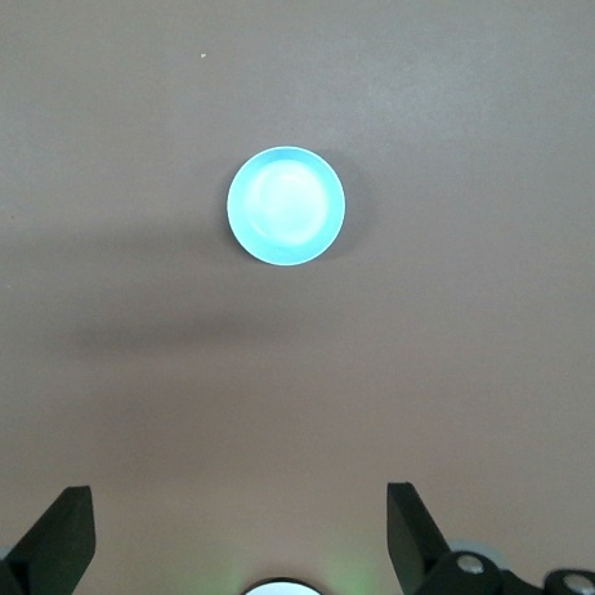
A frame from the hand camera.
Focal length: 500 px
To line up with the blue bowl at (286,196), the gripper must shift right.
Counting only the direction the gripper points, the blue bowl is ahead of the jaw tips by 396 millimetres.
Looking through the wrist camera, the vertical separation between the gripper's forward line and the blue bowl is 139 millimetres up.
